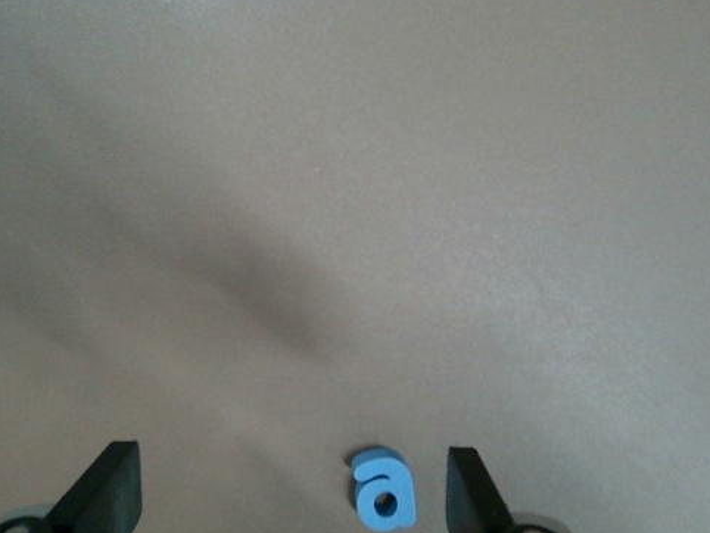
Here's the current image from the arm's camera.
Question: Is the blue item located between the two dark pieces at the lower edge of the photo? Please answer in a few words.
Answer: Yes, it is.

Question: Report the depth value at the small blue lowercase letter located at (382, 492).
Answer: 23 cm

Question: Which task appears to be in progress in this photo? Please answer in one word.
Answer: Grasping

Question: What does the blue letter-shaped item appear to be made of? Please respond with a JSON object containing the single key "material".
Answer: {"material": "foam or plastic"}

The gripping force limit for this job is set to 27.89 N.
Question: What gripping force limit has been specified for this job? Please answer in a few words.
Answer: 27.89 N

